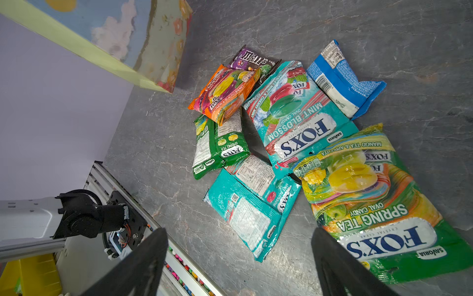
From the camera's view, to which side is the gripper displaced from the blue packet at (352,95), right or left?
(1) left
(2) right
(1) left
To drag a cursor across this photo from the green packet at (222,146) to the blue packet at (352,95), which way would you move the mouse, right or left?
(1) right
(2) left
(1) right
